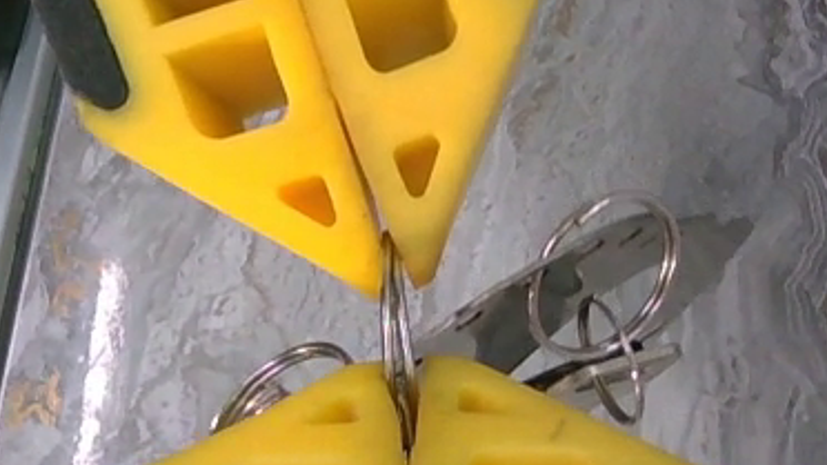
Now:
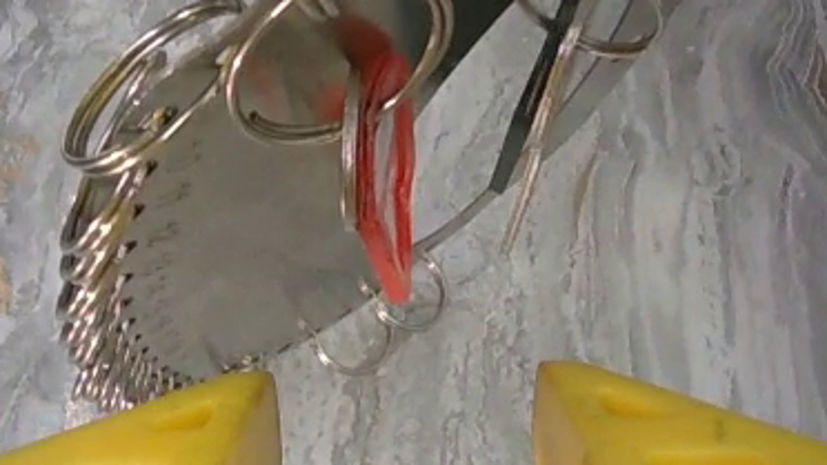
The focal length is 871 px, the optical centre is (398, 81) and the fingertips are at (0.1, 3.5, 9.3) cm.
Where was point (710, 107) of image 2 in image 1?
[726, 318]
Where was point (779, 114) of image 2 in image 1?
[791, 334]
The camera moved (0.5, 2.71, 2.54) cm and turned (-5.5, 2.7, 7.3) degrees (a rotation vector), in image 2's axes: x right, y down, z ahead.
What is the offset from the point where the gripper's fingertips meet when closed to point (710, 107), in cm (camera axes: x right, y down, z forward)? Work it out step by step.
Match in image 1: (726, 318)
Lens distortion: small
With the camera's turn undone = (726, 318) rotated by (5.5, -2.7, -7.3) degrees = (695, 188)
Parallax in y = 188 - 107 = 81 px
Pixels from centre = 188 - 81 = 107 px
Depth = (focal length · move down - pixels from centre · move ahead) / parallax = (871 · 2.71 - 107 · 2.54) / 81 = (2360.41 - 271.78) / 81 = 2088.63 / 81 = 25.8 cm
Right of the camera = (x - centre x) · depth / focal length = (710 - 398) · 25.8 / 871 = 9.2 cm
Down from the camera = (y - centre y) · depth / focal length = (107 - 81) · 25.8 / 871 = 0.8 cm
Offset = (right, down, depth) - fingertips = (9.2, 0.8, 25.8) - (0.1, 3.5, 9.3) = (9.1, -2.7, 16.5) cm
Between the fingers? no
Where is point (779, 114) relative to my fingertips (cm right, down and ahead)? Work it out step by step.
Match in image 1: (791, 334)
Lens distortion: small
With the camera's turn undone = (791, 334) rotated by (5.5, -2.7, -7.3) degrees = (758, 195)
Parallax in y = 195 - 114 = 81 px
Pixels from centre = 195 - 81 = 114 px
Depth = (focal length · move down - pixels from centre · move ahead) / parallax = (871 · 2.71 - 114 · 2.54) / 81 = (2360.41 - 289.56) / 81 = 2070.85 / 81 = 25.6 cm
Right of the camera = (x - centre x) · depth / focal length = (779 - 398) · 25.6 / 871 = 11.2 cm
Down from the camera = (y - centre y) · depth / focal length = (114 - 81) · 25.6 / 871 = 1.0 cm
Offset = (right, down, depth) - fingertips = (11.2, 1.0, 25.6) - (0.1, 3.5, 9.3) = (11.1, -2.5, 16.3) cm
Between the fingers? no
